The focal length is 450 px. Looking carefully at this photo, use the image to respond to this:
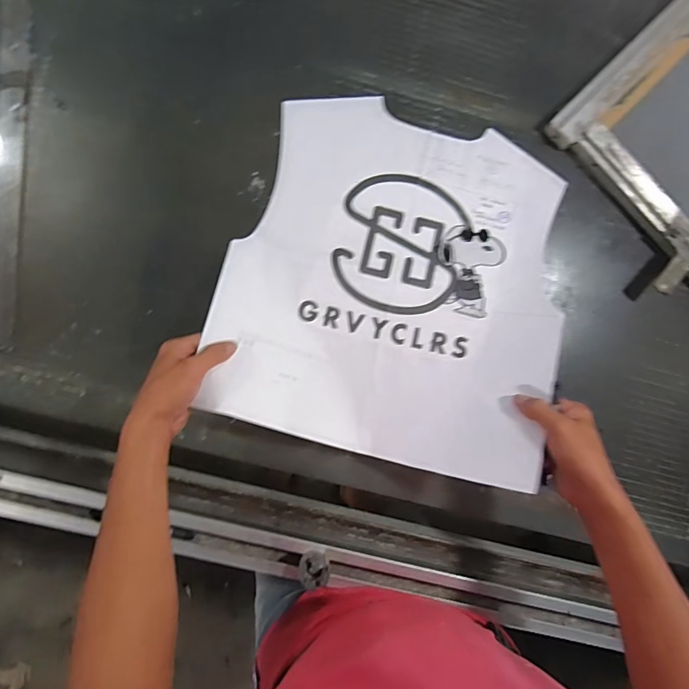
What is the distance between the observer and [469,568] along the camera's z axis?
24.25 inches

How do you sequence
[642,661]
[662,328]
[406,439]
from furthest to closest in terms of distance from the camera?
1. [662,328]
2. [406,439]
3. [642,661]

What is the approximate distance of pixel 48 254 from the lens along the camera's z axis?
572 mm

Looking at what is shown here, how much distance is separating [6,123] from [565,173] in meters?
0.721

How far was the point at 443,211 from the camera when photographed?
605mm

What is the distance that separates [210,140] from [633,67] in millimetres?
566

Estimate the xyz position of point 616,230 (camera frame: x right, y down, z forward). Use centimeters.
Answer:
(37.1, -15.5, 61.6)

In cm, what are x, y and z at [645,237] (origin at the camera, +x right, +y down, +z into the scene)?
(40.7, -14.5, 61.2)

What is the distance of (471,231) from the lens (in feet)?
1.989

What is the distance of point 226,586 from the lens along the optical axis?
4.423 ft

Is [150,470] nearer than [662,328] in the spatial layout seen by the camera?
Yes

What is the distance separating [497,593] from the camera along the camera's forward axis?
582mm

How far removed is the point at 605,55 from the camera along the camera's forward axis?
2.000 ft

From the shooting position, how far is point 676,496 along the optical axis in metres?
0.621

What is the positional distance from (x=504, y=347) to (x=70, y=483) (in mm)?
567

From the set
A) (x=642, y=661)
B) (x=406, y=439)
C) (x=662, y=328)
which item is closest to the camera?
(x=642, y=661)

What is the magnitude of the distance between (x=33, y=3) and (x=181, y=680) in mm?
1539

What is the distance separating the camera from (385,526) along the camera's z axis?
614 millimetres

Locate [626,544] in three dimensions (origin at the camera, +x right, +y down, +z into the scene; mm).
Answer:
(270, 192, 432)

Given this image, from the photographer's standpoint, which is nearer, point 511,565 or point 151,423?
point 151,423

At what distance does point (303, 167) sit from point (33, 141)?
336 millimetres

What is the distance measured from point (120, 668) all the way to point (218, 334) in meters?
0.319

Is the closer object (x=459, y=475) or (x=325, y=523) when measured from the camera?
(x=459, y=475)
